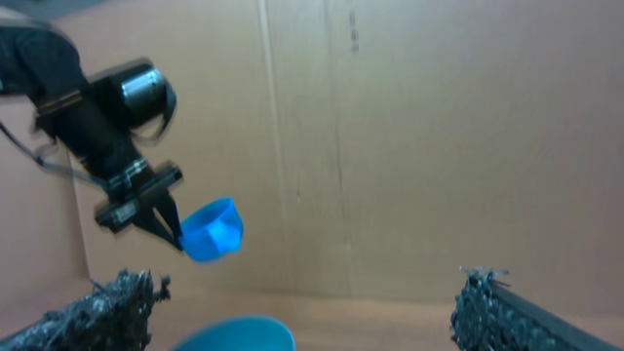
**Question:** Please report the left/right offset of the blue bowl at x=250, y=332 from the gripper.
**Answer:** 88 mm left.

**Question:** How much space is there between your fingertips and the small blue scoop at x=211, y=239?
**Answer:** Around 313 mm.

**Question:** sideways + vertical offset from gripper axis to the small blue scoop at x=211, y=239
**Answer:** 120 mm left; 159 mm down.

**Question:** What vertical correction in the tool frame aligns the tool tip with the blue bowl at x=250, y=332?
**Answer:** 328 mm down.

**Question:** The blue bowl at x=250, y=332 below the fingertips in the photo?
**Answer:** Yes.

